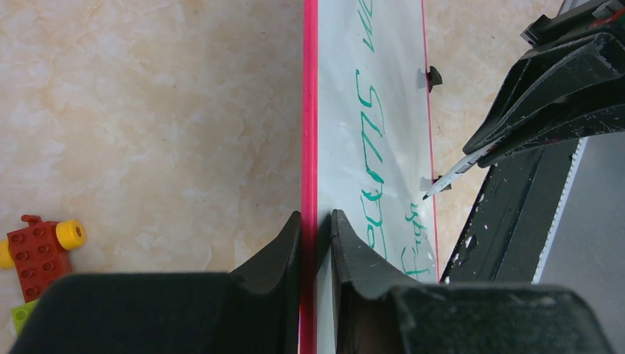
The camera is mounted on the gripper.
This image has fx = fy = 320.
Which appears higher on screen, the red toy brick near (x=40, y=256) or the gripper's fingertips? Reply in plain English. The gripper's fingertips are higher in the picture.
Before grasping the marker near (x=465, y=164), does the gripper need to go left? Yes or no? No.
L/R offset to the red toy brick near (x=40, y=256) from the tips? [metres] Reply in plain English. To line the gripper up with the red toy brick near (x=40, y=256), it needs to move 0.243 metres to the left.
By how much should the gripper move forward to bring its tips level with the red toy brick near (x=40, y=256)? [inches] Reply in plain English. The forward distance from the fingertips along the approach axis to the red toy brick near (x=40, y=256) is 1.7 inches.
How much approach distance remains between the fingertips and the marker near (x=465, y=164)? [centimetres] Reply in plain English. Only counting the approach direction, the marker near (x=465, y=164) is forward of the fingertip plane by 9.5 centimetres.
